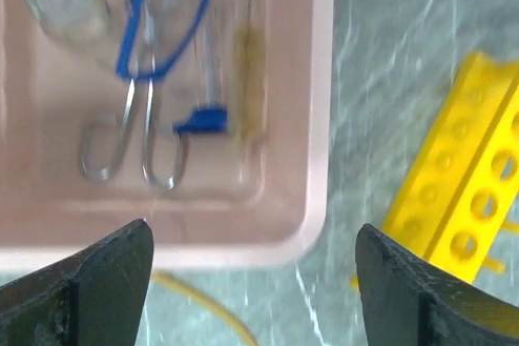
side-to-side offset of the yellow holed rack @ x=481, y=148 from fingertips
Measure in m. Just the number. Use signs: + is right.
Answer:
0.153
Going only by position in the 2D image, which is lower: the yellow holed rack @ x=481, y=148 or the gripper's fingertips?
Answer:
the gripper's fingertips
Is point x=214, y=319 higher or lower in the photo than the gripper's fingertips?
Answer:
lower
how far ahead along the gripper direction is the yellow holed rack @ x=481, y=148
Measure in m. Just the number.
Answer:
0.135
